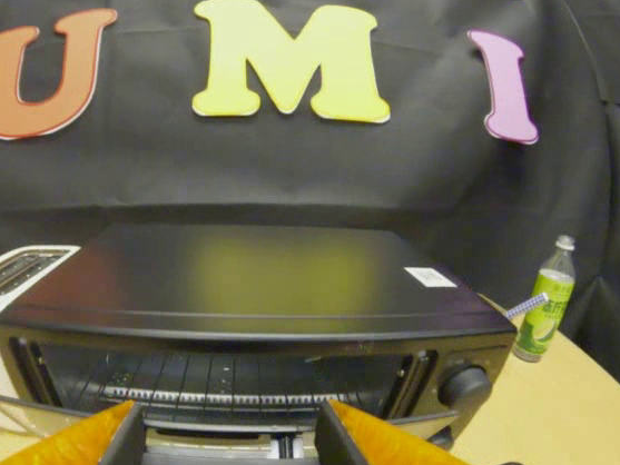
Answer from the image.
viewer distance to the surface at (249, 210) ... 57.9 centimetres
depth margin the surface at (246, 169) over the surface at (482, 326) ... 38.3 centimetres
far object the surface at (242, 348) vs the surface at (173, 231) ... The surface at (173, 231)
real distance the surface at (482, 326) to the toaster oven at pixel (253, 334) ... 13.5 centimetres
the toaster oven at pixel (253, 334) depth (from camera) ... 16.6 centimetres
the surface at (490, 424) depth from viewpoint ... 30.7 centimetres
